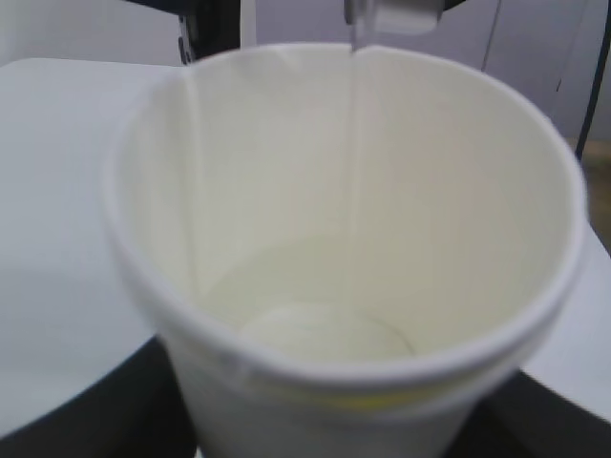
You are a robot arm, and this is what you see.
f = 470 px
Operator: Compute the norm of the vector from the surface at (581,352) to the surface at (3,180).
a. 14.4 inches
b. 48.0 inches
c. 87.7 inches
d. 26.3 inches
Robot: a. 14.4 inches
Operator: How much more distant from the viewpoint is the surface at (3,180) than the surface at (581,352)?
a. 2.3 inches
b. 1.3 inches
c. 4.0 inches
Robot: c. 4.0 inches
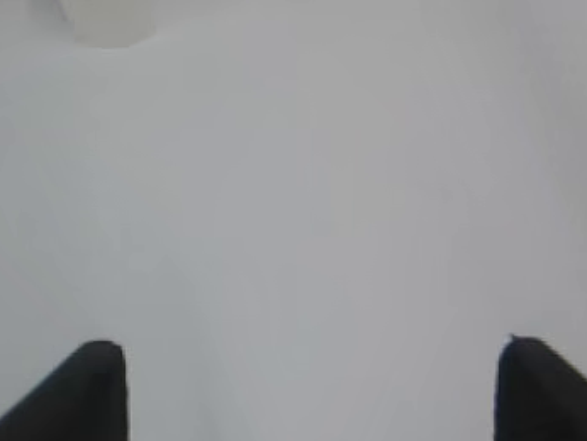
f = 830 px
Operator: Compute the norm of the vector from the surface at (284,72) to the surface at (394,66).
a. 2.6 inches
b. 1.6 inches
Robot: a. 2.6 inches
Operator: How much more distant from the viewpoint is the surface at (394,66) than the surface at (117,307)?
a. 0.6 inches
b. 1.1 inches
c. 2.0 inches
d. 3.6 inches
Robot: d. 3.6 inches
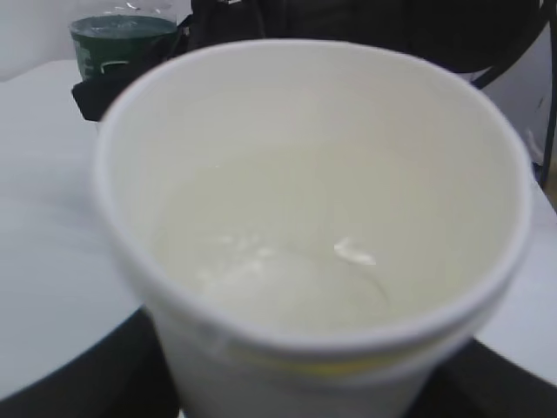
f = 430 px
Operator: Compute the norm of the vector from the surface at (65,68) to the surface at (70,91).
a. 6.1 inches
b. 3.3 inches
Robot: b. 3.3 inches
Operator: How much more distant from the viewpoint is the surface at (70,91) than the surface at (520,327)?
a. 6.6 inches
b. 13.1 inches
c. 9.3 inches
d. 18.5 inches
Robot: c. 9.3 inches
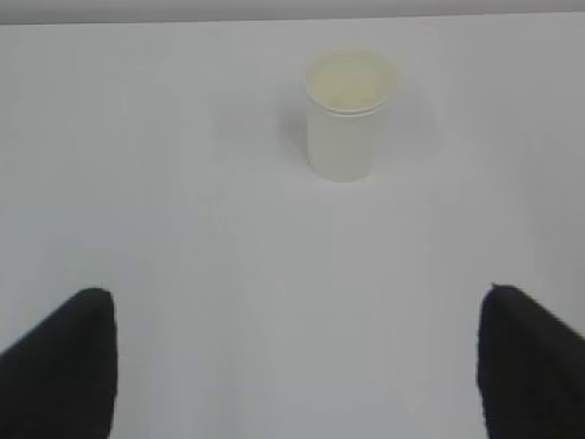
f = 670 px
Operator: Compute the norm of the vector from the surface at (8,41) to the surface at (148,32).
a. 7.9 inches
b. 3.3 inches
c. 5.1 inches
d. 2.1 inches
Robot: c. 5.1 inches
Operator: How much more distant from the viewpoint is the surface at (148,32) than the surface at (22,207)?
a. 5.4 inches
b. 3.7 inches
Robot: a. 5.4 inches
